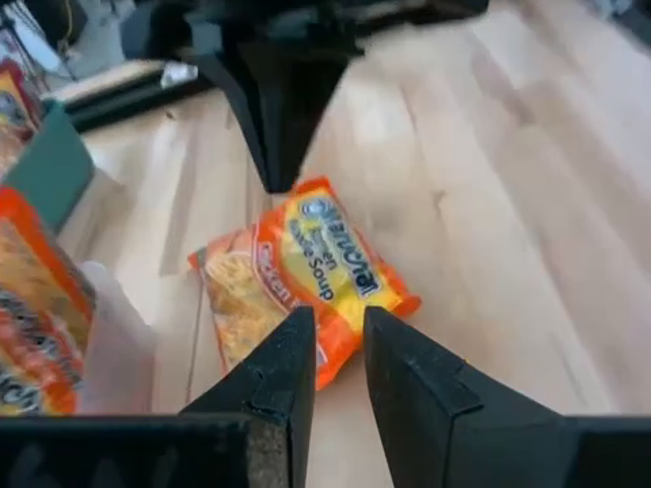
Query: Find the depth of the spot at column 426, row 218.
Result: Roughly 304 millimeters
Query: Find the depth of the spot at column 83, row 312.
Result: Roughly 246 millimeters
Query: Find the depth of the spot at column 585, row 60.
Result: Roughly 364 millimeters
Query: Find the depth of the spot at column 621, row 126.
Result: Roughly 309 millimeters
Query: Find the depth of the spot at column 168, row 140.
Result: Roughly 474 millimeters
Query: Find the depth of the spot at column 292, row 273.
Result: Roughly 263 millimeters
